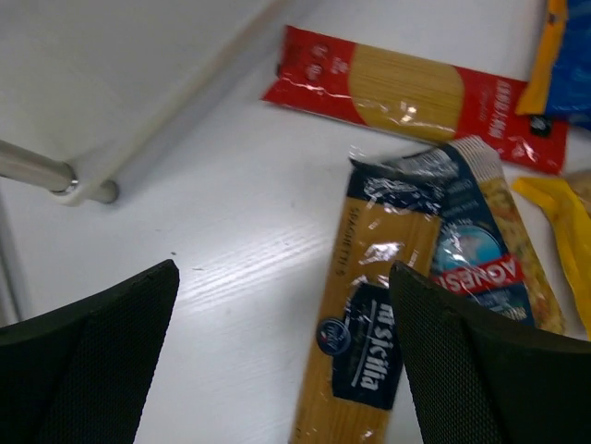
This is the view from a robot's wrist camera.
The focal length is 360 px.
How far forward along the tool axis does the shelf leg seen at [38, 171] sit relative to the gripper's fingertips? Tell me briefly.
Close to 12.4 cm.
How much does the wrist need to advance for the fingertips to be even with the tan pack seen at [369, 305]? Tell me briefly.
I'd say 5.4 cm.
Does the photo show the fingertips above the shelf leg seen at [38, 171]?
No.
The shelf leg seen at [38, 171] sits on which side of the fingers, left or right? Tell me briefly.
Easy: left.
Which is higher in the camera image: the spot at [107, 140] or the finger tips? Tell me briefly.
In the camera image, the spot at [107, 140] appears higher than the finger tips.
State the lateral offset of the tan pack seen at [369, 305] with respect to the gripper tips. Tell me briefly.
About 6.5 cm to the right, I think.
